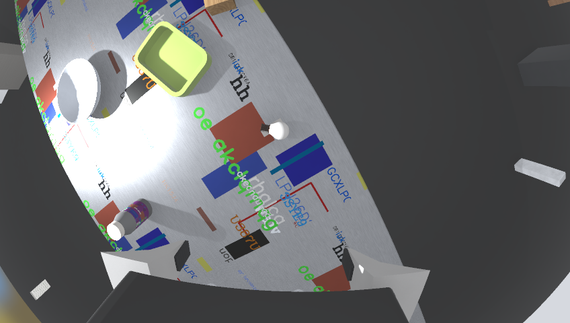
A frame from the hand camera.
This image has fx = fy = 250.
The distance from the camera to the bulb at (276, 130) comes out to 381 mm.
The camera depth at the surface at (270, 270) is 466 mm.
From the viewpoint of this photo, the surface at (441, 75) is 1279 mm away.
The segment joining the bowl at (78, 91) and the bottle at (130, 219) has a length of 295 mm.
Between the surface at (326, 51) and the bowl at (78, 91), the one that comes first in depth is the bowl at (78, 91).
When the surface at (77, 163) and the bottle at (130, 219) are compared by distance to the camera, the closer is the bottle at (130, 219).
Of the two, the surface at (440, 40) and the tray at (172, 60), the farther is the surface at (440, 40).
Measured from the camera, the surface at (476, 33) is 1207 mm away.
